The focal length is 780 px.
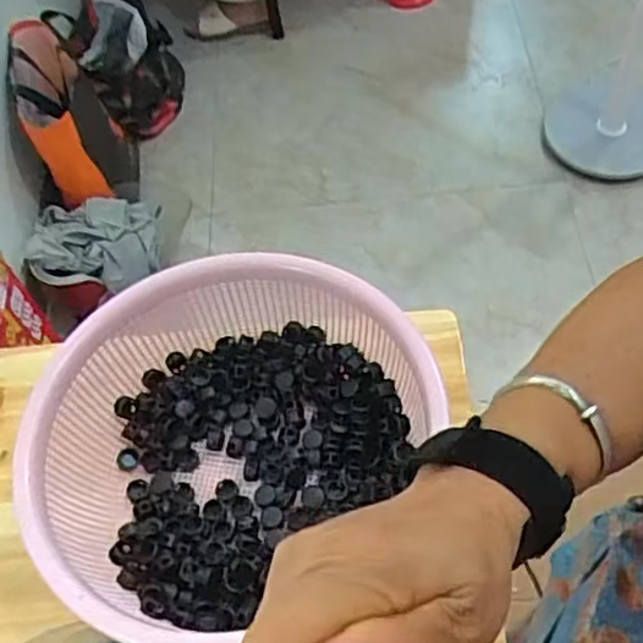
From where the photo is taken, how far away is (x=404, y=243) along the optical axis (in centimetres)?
174.3

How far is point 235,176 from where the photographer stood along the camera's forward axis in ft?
5.89

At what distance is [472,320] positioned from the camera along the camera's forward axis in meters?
1.57

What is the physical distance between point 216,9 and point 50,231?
2.378ft

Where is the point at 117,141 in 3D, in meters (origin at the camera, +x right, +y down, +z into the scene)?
(-0.442, -0.392, 1.706)

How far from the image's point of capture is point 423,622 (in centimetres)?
22.8

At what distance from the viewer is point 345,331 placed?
604mm

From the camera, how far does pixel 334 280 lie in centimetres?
56.7

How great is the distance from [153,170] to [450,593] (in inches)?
64.72

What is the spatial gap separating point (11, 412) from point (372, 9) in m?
1.85

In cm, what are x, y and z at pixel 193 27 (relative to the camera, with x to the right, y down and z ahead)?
(-31.1, -71.7, 191.2)

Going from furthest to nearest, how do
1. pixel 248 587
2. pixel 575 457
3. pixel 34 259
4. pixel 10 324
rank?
pixel 34 259
pixel 10 324
pixel 248 587
pixel 575 457

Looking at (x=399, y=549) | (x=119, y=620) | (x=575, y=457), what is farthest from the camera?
(x=119, y=620)

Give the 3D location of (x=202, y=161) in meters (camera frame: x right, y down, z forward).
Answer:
(-0.270, -0.363, 1.777)

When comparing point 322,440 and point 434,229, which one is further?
point 434,229

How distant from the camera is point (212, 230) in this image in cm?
175.2

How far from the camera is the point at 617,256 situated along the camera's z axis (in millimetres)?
1723

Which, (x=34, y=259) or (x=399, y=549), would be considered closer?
(x=399, y=549)

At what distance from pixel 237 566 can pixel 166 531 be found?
0.203 feet

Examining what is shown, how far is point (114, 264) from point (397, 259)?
2.057 ft

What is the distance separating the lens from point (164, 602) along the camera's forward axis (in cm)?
51.7

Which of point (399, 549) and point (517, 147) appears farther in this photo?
point (517, 147)

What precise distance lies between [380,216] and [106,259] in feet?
1.99
